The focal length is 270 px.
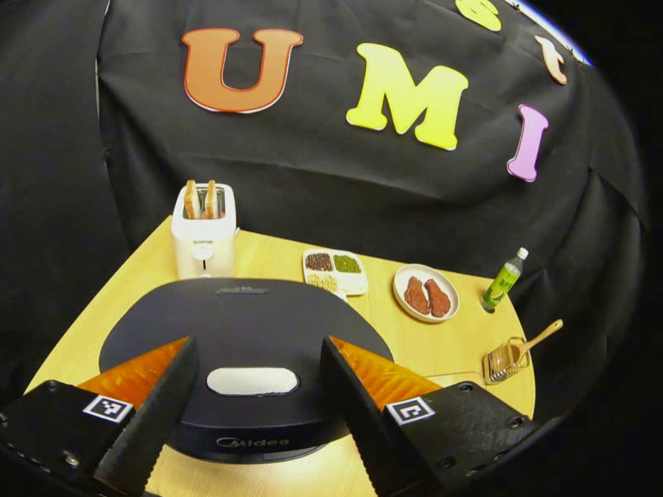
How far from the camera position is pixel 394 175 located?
69.8cm

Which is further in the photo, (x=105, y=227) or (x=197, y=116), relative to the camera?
(x=105, y=227)

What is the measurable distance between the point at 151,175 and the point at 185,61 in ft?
1.342

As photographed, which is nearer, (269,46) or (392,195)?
(269,46)

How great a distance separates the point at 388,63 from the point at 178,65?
557mm

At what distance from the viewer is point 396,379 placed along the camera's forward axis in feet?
0.355

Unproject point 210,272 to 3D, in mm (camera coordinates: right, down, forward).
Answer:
(-221, 53, 444)

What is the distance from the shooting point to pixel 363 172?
0.686 m

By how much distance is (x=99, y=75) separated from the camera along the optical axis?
346 millimetres

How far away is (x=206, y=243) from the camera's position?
39.9 centimetres

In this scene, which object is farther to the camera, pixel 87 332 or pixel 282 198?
pixel 282 198

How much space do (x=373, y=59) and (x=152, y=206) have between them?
83.1 cm

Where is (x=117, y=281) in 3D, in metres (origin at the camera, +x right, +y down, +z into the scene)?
(-0.437, 0.088, 0.409)

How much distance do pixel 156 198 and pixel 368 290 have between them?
0.699 meters

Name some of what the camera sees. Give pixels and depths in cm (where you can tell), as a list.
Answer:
- clear chopstick holder (503, 359)
- pale oval button (253, 381)
- rice cooker (245, 332)
- white toaster (203, 234): 39.3 cm
- green bottle (504, 277)
- wooden spoon (546, 332)

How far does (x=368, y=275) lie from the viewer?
643 mm

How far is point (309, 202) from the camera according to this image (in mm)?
718

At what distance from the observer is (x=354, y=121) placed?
60.8 centimetres
